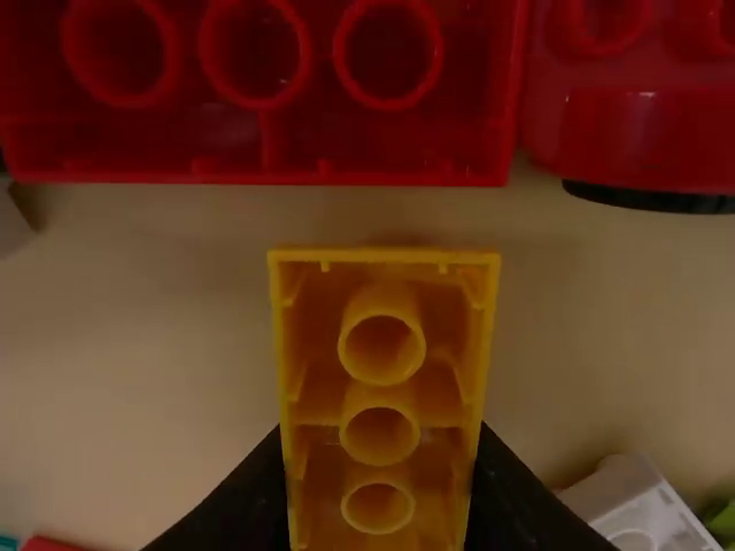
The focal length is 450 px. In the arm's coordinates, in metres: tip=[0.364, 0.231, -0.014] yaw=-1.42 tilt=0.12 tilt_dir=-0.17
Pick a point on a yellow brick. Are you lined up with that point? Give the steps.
Yellow brick: pixel (447, 402)
Spot straight below the gripper: (379, 442)
Gap right in the image ≈ 0.010 m
Gap up in the image ≈ 0.021 m
Image right, in the arm's axes = (cos(yaw), sin(yaw)) = (cos(-1.42), sin(-1.42)) = (0.150, -0.989)
Image up, in the arm's axes = (-sin(yaw), cos(yaw)) = (0.989, 0.150)
Move = gap right · image right + gap up · image up = 0.010 · (0.150, -0.989) + 0.021 · (0.989, 0.150) = (0.022, -0.007) m
Target = tip + move = (0.364, 0.231) + (0.022, -0.007) = (0.386, 0.224) m
Distance to move = √(0.022² + (-0.007)²) = 0.023 m
Lined up (within 0.02 m)? 0.023 ≥ 0.02, so no
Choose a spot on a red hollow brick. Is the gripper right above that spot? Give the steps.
Red hollow brick: pixel (264, 127)
Spot straight below the gripper: (379, 442)
Gap right in the image ≈ -0.016 m
Gap up in the image ≈ 0.064 m
Image right, in the arm's axes = (cos(yaw), sin(yaw)) = (cos(-1.42), sin(-1.42)) = (0.150, -0.989)
Image up, in the arm's axes = (-sin(yaw), cos(yaw)) = (0.989, 0.150)
Move = gap right · image right + gap up · image up = -0.016 · (0.150, -0.989) + 0.064 · (0.989, 0.150) = (0.061, 0.025) m
Target = tip + move = (0.364, 0.231) + (0.061, 0.025) = (0.425, 0.256) m
Distance to move = √(0.061² + 0.025²) = 0.066 m
Lined up (within 0.02 m)? 0.066 ≥ 0.02, so no
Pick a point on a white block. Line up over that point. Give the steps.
White block: pixel (644, 512)
Spot straight below the gripper: (379, 442)
Gap right in the image ≈ 0.057 m
Gap up in the image ≈ -0.016 m
Image right, in the arm's axes = (cos(yaw), sin(yaw)) = (cos(-1.42), sin(-1.42)) = (0.150, -0.989)
Image up, in the arm's axes = (-sin(yaw), cos(yaw)) = (0.989, 0.150)
Move = gap right · image right + gap up · image up = 0.057 · (0.150, -0.989) + (-0.016) · (0.989, 0.150) = (-0.007, -0.059) m
Target = tip + move = (0.364, 0.231) + (-0.007, -0.059) = (0.357, 0.172) m
Distance to move = √((-0.007)² + (-0.059)²) = 0.059 m
Lined up already (within 0.02 m)? 0.059 ≥ 0.02, so no
